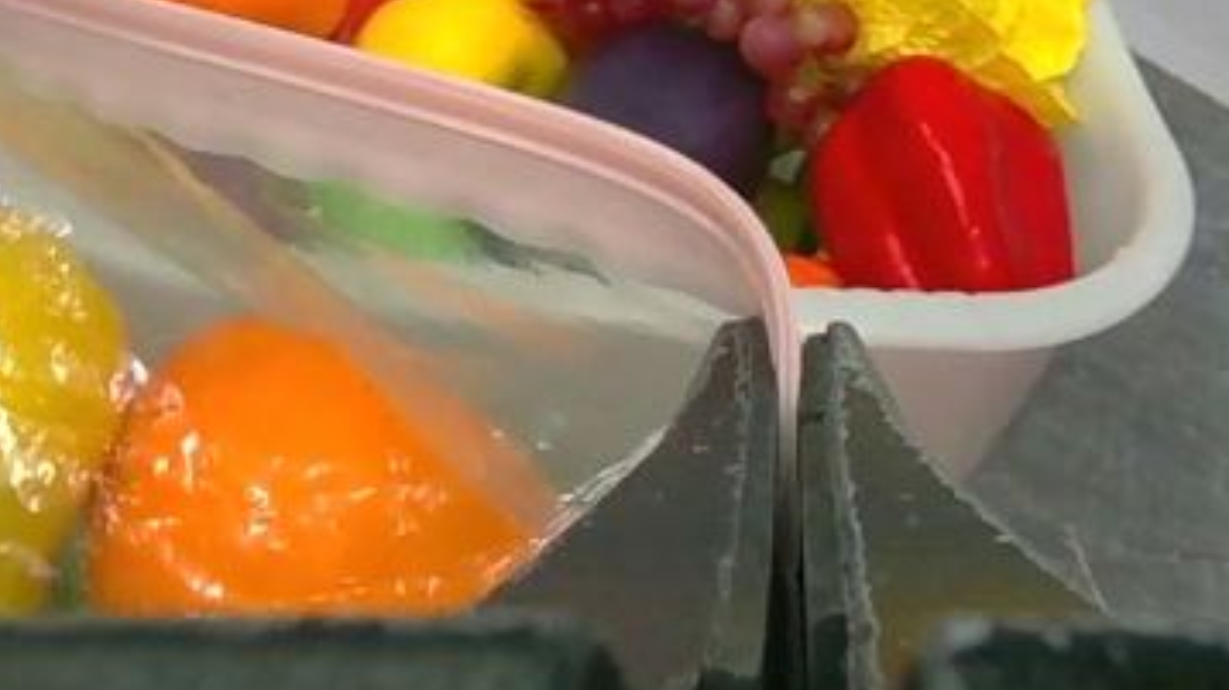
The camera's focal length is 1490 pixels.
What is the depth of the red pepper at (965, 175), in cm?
45.2
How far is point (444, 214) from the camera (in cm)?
15.2
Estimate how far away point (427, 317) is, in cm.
16.3
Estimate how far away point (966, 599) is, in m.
0.079
